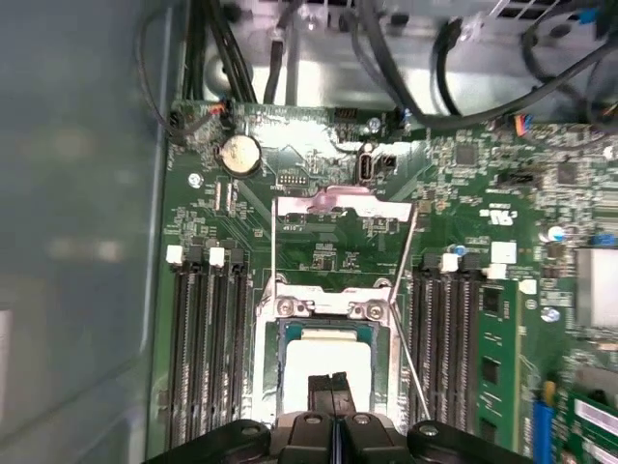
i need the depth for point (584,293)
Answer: I'd estimate 20.3 cm.
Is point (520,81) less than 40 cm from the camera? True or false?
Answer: true
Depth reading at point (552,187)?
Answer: Maybe 21.2 cm.
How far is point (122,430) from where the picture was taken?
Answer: Around 17.3 cm.
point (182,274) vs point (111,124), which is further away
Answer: That would be point (182,274).
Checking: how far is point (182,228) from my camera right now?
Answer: Approximately 20.3 cm.
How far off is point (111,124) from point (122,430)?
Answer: ~13.5 cm
